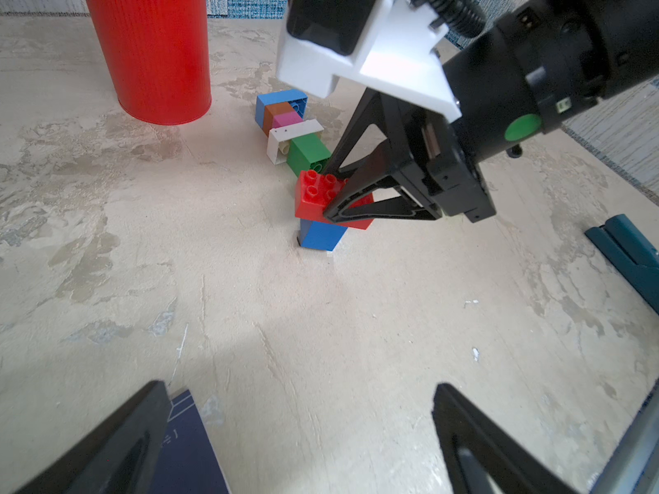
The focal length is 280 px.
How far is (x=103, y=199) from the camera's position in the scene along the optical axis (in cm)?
23.2

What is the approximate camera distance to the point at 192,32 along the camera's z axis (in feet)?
0.834

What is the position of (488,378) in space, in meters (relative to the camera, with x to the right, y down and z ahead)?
(0.133, 0.104, 0.250)

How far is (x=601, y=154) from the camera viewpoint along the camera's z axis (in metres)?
0.596

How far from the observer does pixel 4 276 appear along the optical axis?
0.597 feet

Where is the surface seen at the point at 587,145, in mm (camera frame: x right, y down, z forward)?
(523, -195, 607)

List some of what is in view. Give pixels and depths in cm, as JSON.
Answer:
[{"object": "blue brick", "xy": [323, 236], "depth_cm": 24.8}]

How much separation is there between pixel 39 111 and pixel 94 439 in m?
0.363

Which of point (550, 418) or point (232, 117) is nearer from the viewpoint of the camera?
point (550, 418)

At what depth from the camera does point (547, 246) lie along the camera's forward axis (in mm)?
366

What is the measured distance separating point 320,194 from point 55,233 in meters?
0.218

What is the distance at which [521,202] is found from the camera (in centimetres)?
40.5

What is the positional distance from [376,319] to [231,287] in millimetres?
127

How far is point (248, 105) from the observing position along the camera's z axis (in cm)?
34.8

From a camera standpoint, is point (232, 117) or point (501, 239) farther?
point (501, 239)

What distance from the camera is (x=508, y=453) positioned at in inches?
2.74

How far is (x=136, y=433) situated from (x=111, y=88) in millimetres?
382

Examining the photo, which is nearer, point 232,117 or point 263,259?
point 263,259
